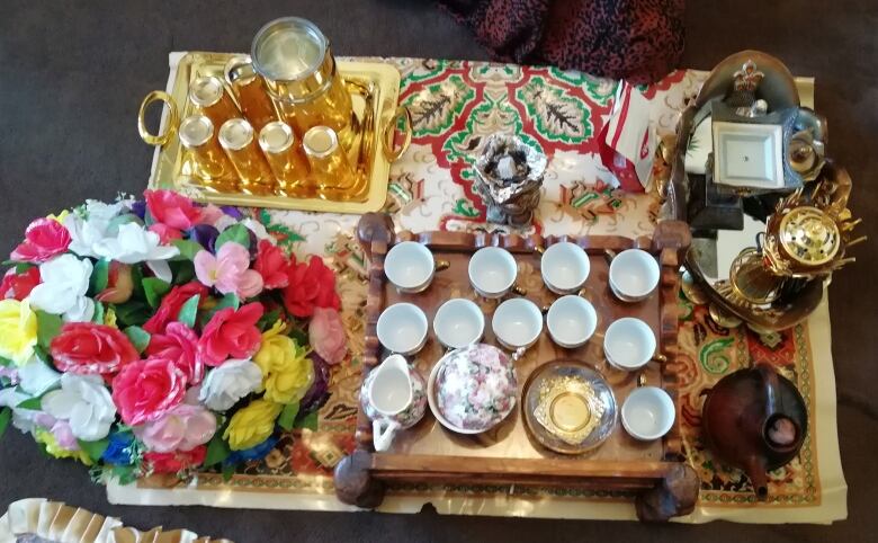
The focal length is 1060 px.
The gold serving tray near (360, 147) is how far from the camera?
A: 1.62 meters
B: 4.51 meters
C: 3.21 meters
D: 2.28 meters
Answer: A
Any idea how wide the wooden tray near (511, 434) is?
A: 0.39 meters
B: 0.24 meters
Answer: A
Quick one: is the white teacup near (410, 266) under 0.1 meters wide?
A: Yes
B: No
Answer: A
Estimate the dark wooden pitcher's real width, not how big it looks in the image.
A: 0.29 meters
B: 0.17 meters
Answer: B
